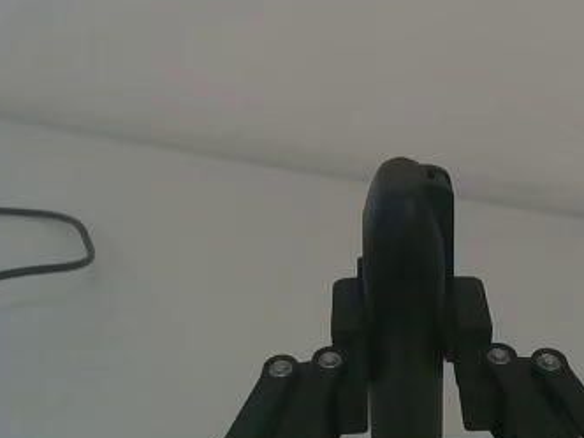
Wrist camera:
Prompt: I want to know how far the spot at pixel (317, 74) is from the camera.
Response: The camera is 22.4in from the spot at pixel (317, 74).

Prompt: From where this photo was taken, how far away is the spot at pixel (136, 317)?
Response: Approximately 16.7in.

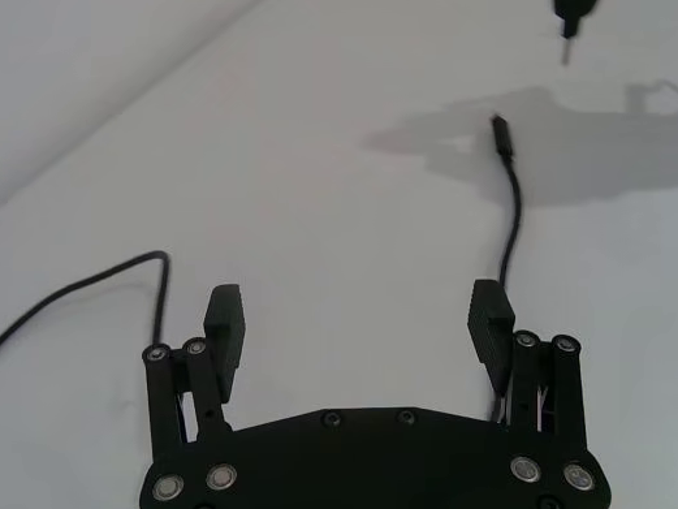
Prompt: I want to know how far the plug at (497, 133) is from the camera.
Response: The camera is 13.4in from the plug at (497, 133).

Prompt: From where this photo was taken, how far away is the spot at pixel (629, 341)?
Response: Approximately 9.5in.

